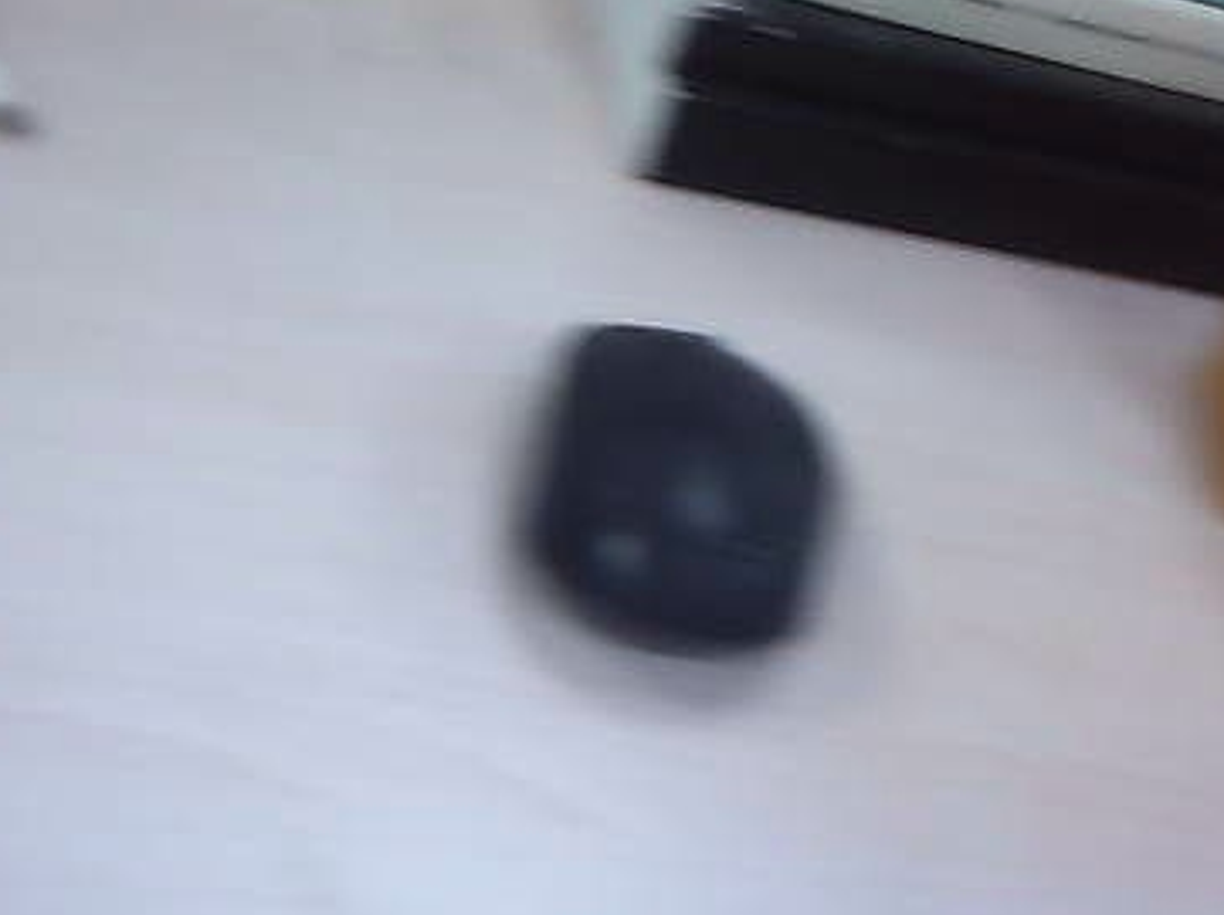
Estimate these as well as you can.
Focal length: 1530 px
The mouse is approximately 58 millimetres in width.
